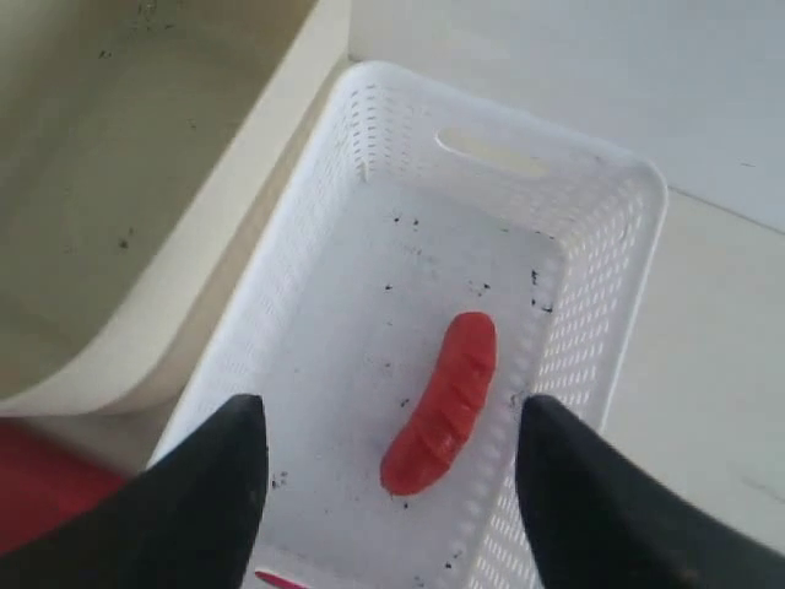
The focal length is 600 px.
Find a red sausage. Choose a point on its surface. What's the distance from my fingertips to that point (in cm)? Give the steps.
Where the fingertips would meet: pixel (397, 440), depth: about 12.0 cm
Red sausage: pixel (429, 442), depth: about 28.0 cm
Ahead = object depth - fingertip depth = 28.0 - 12.0 = 16.0 cm
Right of the fingertips: about 1.7 cm
Down from the fingertips: about 4.6 cm
Straight-line distance = sqrt(ahead^2 + right^2 + down^2) = sqrt(16.0^2 + 1.7^2 + 4.6^2) = 16.7 cm
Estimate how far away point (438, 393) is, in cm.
28.6
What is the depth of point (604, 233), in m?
0.280
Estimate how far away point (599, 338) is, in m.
0.245
